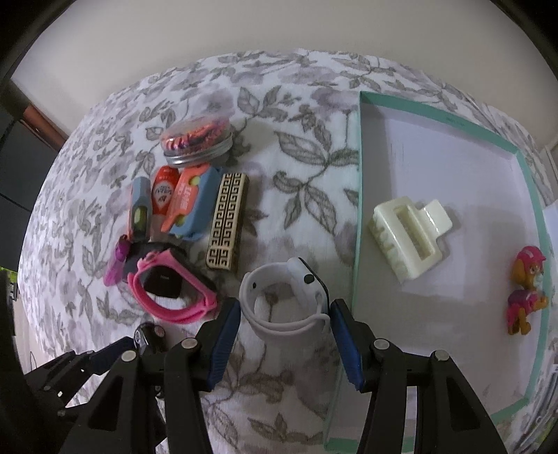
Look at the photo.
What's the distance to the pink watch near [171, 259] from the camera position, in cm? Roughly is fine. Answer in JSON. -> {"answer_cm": 13}
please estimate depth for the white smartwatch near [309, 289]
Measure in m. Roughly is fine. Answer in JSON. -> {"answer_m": 0.11}
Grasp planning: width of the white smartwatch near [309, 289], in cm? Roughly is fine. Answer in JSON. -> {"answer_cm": 5}
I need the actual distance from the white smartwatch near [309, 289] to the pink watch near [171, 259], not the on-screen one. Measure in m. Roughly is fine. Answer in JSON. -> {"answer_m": 0.09}
